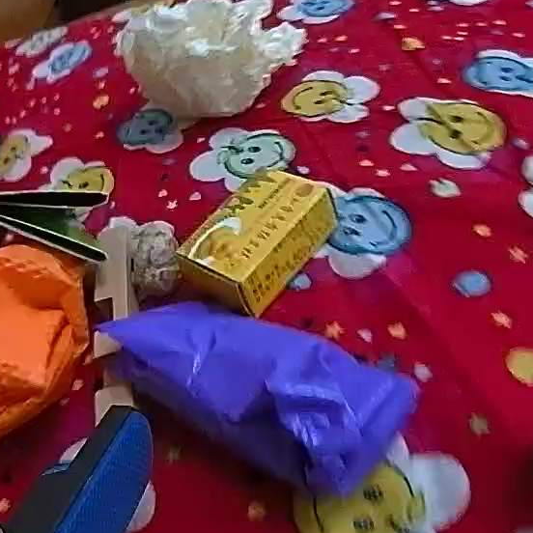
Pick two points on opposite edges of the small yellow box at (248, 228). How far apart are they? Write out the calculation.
Physical size ≈ 2.9 cm
Edges: (222, 205), (297, 270)
Size in pixels = √((297 - 222)² + (270 - 205)²) = 99 px
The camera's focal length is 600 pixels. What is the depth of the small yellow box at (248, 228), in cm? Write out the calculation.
Depth = focal length × physical size / size in pixels = 600 × 2.9 / 99 = 17.6 cm
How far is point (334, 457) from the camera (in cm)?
10.5
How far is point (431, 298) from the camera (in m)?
0.16
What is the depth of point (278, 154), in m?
0.21
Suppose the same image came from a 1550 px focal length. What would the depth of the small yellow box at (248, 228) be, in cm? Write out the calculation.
Depth = focal length × physical size / size in pixels = 1550 × 2.9 / 99 = 45.4 cm
